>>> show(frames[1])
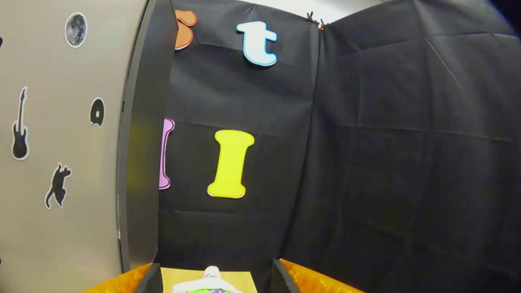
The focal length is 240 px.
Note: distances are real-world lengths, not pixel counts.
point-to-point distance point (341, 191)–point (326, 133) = 24.6 cm.
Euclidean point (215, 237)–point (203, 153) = 35.3 cm.
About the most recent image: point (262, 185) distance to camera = 80.4 cm.
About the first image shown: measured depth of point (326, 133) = 82.4 cm.
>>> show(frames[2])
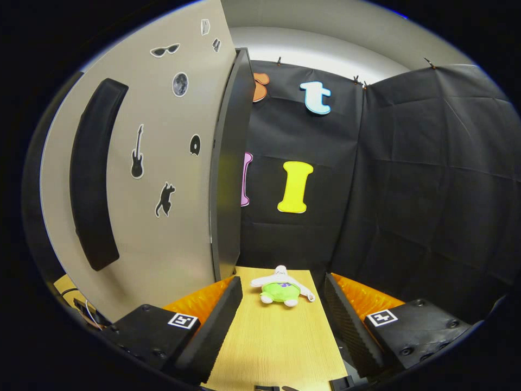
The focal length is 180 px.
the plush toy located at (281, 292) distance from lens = 50.4 cm.
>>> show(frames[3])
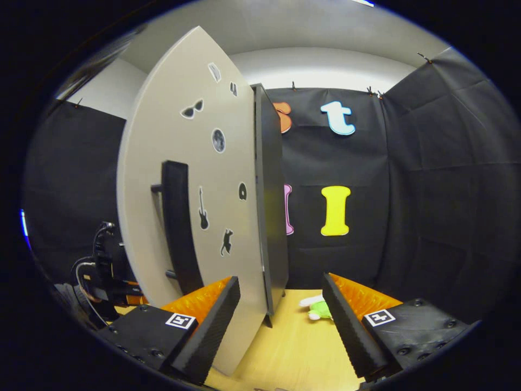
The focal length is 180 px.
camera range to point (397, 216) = 62.6 cm.
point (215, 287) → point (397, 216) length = 84.4 cm.
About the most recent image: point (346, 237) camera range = 73.1 cm.
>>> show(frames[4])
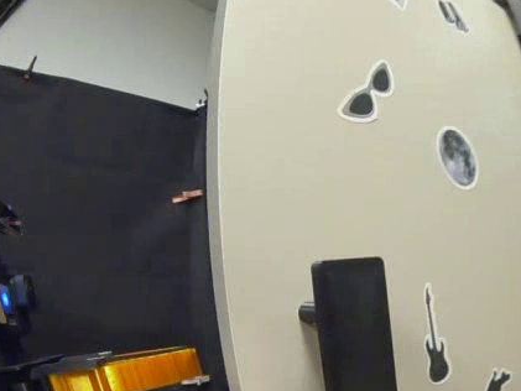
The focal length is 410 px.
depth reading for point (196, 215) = 125.9 cm.
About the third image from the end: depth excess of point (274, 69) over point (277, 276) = 9.2 cm.
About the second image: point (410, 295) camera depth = 36.6 cm.
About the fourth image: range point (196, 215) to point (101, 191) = 43.9 cm.
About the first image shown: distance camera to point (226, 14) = 77.2 cm.
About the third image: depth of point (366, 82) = 73.3 cm.
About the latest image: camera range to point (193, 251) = 122.9 cm.
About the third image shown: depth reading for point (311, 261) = 78.2 cm.
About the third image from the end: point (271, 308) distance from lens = 49.2 cm.
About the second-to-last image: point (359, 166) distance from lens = 70.8 cm.
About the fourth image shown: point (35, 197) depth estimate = 130.8 cm.
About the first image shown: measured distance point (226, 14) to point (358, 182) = 84.0 cm.
